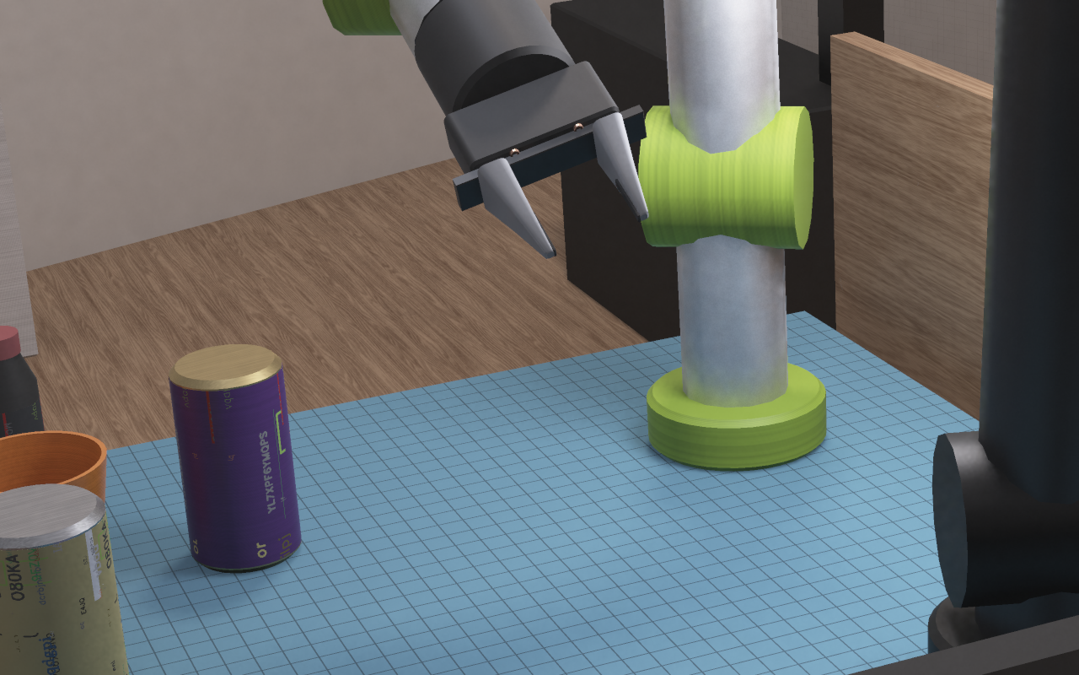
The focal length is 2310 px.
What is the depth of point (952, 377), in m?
1.590
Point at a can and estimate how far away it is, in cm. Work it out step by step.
Position in the image: (235, 457)
Edges: (222, 345), (247, 571)
Size in pixels = √((247 - 222)² + (571 - 345)²) = 227 px
True size ≈ 13.3 cm
Depth = focal length × true size / size in pixels = 2310 × 13.3 / 227 = 135.3 cm
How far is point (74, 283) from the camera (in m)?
3.978
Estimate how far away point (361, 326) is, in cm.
368.1
